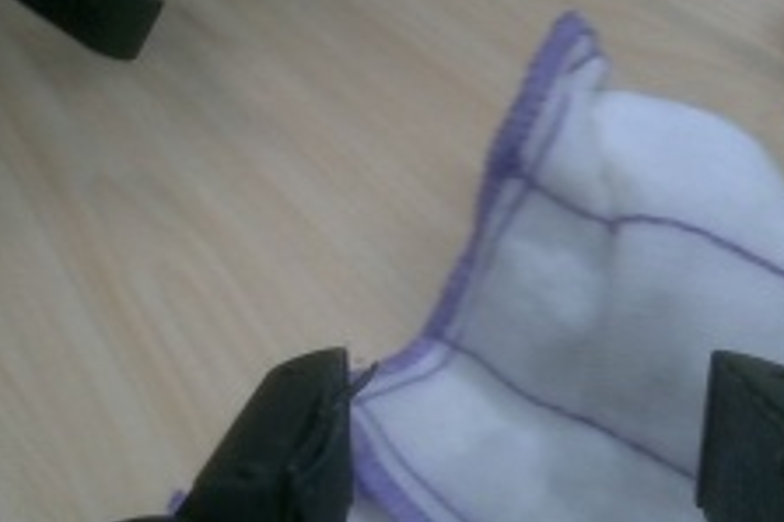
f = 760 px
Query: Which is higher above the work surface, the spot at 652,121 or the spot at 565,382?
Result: The spot at 652,121
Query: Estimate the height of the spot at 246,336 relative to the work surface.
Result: 0.0 cm
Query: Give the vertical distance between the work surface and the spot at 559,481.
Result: 1.7 cm
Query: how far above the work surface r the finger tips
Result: 6.8 cm
